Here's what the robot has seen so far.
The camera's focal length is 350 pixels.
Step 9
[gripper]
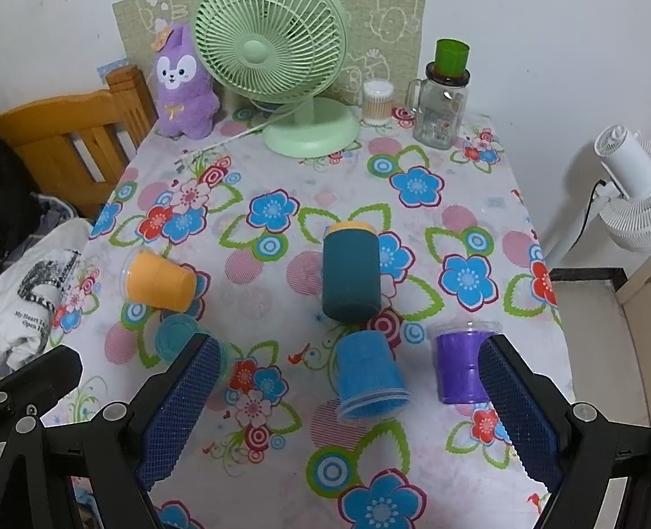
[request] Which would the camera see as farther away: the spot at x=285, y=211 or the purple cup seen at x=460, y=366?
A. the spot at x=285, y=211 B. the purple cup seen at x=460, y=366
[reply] A
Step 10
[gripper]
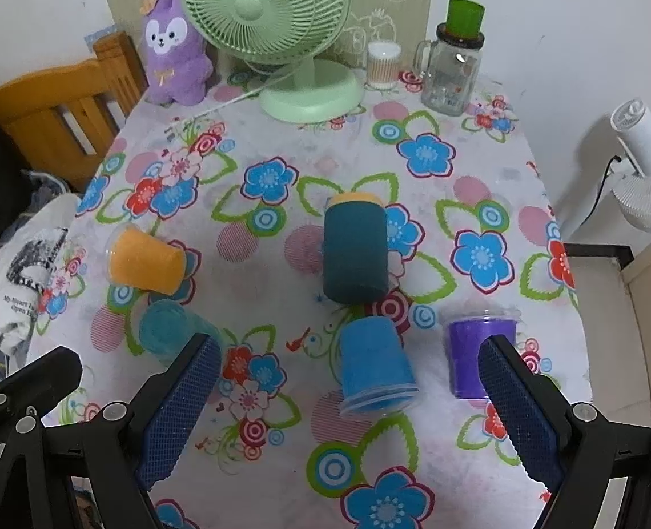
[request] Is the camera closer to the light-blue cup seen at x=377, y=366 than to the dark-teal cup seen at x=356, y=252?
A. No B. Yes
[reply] B
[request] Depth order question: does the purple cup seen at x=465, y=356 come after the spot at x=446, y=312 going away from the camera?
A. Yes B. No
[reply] B
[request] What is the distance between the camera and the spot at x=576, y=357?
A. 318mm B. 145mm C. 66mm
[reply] A
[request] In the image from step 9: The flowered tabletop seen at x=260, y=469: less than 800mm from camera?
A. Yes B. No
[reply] A
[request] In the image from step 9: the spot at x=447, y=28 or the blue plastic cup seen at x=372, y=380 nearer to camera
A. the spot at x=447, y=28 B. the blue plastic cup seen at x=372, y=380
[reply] B
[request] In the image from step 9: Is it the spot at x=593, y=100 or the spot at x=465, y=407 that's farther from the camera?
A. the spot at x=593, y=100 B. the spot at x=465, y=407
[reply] A
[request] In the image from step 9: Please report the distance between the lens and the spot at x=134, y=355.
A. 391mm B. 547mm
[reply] A
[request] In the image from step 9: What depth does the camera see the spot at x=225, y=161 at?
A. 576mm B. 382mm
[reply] A
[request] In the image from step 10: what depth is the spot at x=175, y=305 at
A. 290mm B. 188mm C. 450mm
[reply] A
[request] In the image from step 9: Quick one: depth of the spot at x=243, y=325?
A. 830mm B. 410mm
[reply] B
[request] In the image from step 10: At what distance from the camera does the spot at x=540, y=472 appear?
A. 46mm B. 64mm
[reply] B
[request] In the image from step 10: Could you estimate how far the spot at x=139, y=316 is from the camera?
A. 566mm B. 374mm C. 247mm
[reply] B
